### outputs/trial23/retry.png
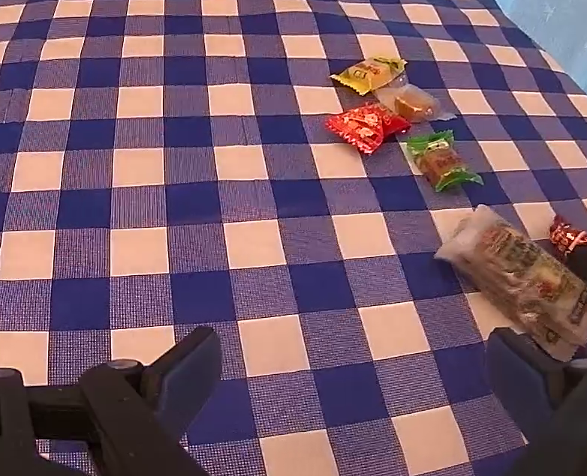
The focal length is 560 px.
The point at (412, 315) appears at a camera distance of 10.2 inches.
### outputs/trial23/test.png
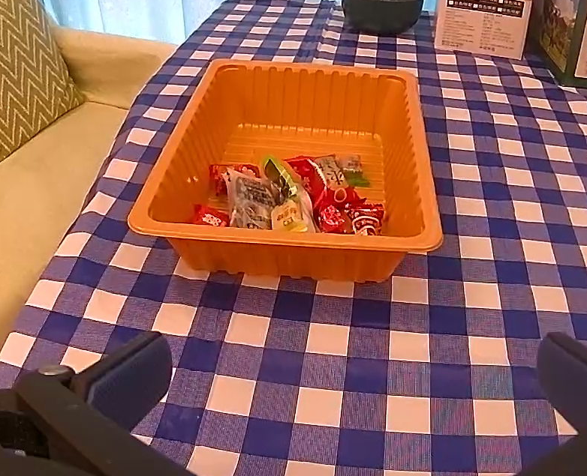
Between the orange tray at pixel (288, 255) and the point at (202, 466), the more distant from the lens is the orange tray at pixel (288, 255).
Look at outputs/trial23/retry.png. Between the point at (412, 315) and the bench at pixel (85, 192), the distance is 6.9 inches.
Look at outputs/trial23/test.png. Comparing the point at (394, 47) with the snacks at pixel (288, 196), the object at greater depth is the point at (394, 47).
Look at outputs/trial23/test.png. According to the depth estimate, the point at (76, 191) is 42.1 inches from the camera.
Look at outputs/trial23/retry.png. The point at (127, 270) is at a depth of 10.0 inches.
